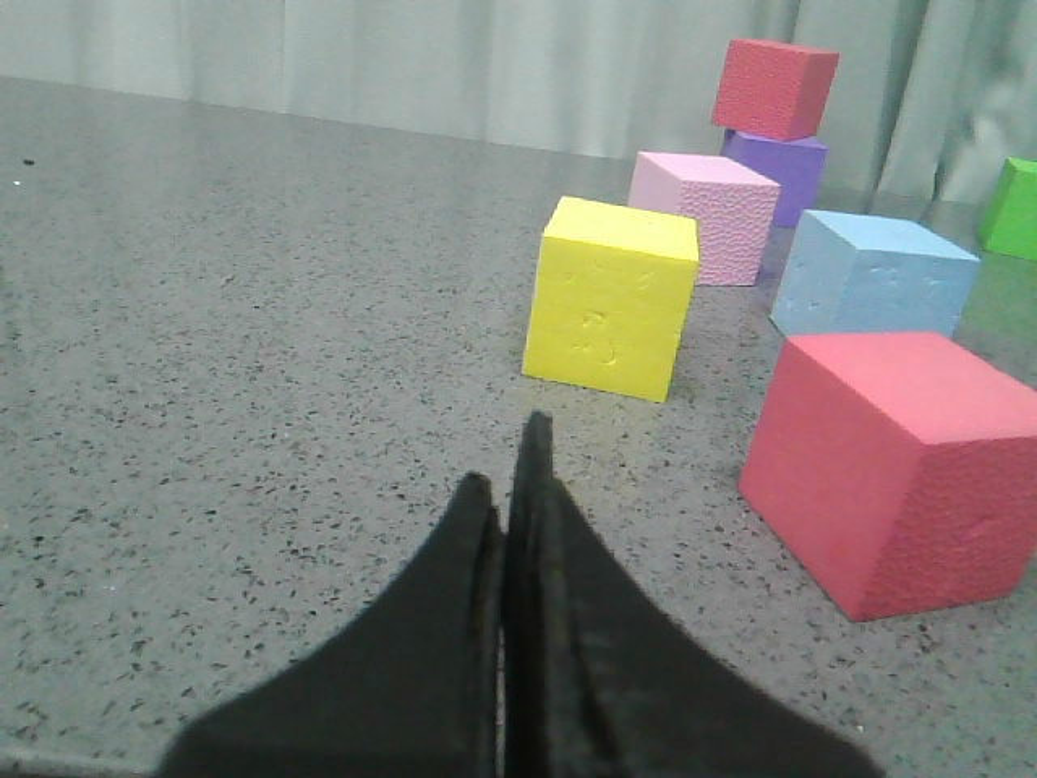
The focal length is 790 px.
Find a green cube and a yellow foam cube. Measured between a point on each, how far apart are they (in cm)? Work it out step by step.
Green cube: pixel (1010, 222), depth ≈ 58.7 cm
Yellow foam cube: pixel (618, 268), depth ≈ 30.1 cm
Difference across the image ≈ 32.8 cm
Depth difference = 58.7 - 30.1 = 28.6 cm
Straight-line distance = √(difference across the image² + depth difference²) = √(32.8² + 28.6²) = 43.5 cm
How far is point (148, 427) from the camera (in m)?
0.261
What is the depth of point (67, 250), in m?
0.384
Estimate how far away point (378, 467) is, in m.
0.257
